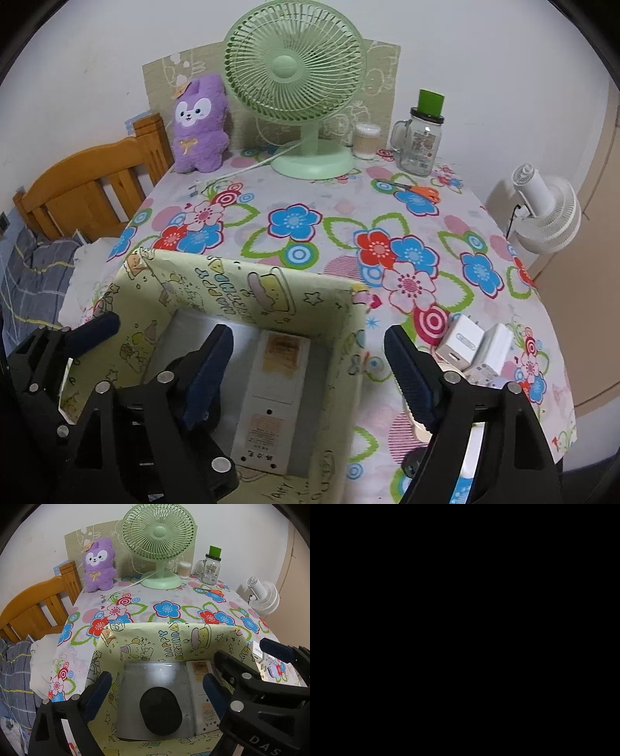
From the viewpoint of this photo, the spot at pixel [317, 221] is 344 mm away.
The depth of the purple plush toy seen at [197, 124] is 382 mm.
Between the spot at pixel [410, 308] and the spot at pixel [374, 244], the one that lies farther from the camera is the spot at pixel [374, 244].
Seen from the camera, of the spot at pixel [204, 378] and the flowered tablecloth seen at [310, 218] the further one is the flowered tablecloth seen at [310, 218].
The 3D distance between the spot at pixel [410, 308] and the flowered tablecloth seen at [310, 218] comes to 191 mm.
Between the spot at pixel [476, 281] and the spot at pixel [157, 163], the one more in the foreground is the spot at pixel [476, 281].
The segment joining the green fan seen at [298, 77] and the spot at pixel [496, 309] has a length of 407 mm.
